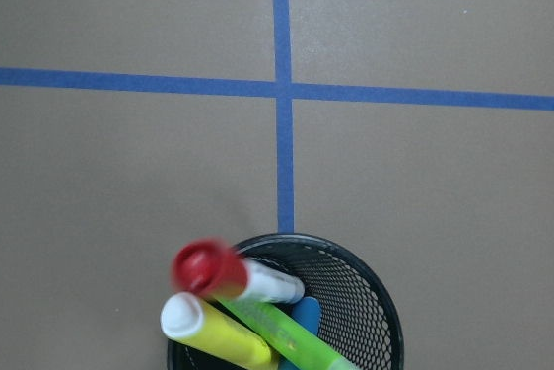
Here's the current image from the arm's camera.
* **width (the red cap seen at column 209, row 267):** 19mm
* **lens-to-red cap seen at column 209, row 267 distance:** 145mm
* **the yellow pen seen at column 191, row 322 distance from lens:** 144mm
